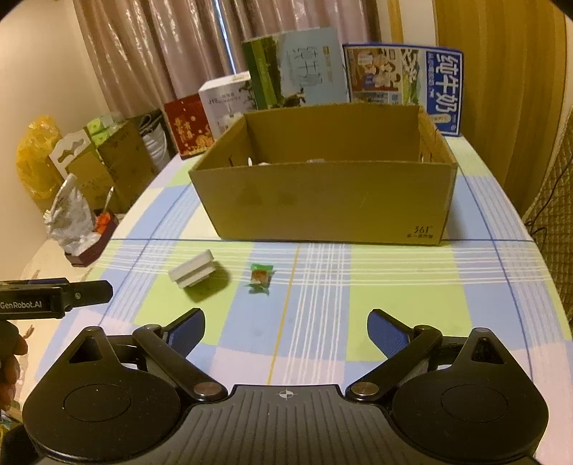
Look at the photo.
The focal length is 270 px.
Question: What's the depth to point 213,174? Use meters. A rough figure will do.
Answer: Approximately 0.33 meters.

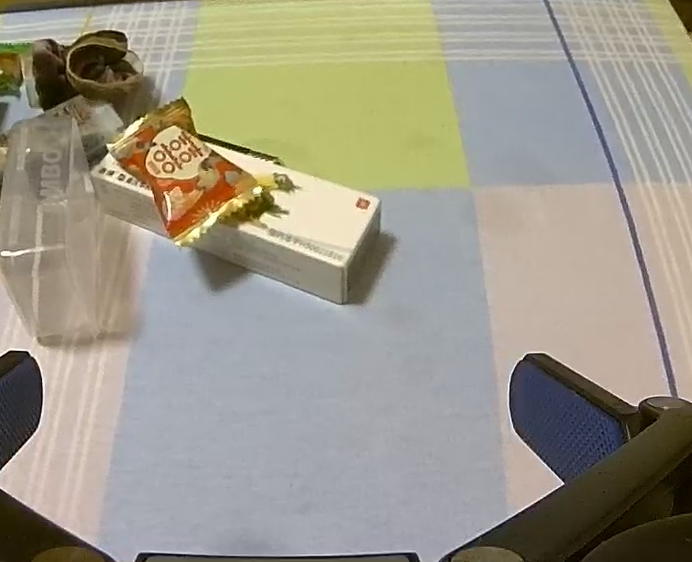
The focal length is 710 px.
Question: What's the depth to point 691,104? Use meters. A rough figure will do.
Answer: Approximately 0.37 meters.

